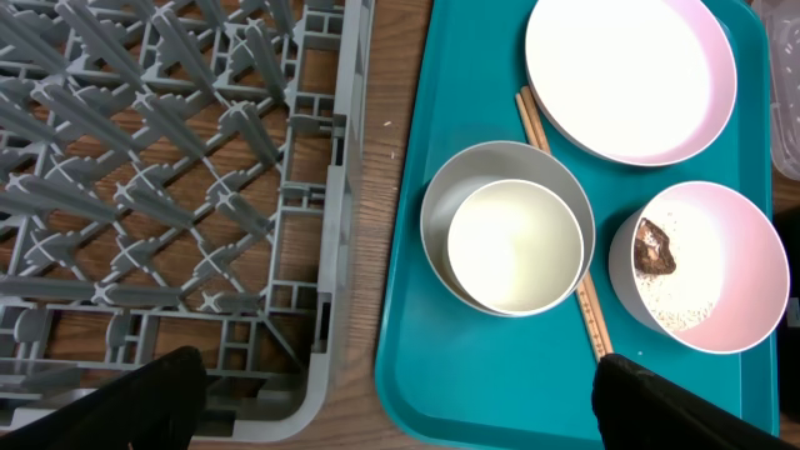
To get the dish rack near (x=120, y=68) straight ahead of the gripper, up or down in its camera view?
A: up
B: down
A

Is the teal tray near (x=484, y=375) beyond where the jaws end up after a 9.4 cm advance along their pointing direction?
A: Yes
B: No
A

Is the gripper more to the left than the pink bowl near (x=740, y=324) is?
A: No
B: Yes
B

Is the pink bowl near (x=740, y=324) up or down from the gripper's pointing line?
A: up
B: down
B

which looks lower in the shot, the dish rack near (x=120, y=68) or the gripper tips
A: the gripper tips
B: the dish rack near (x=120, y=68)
A

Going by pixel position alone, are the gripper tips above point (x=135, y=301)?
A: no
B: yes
A

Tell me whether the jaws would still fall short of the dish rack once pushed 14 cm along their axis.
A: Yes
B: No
A

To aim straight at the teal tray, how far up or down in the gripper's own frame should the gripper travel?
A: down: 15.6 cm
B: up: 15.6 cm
A

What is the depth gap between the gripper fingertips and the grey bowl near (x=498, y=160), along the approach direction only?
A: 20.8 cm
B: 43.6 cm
A

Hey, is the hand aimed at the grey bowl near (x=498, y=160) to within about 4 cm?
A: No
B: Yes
A

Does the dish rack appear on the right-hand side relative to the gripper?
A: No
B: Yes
A

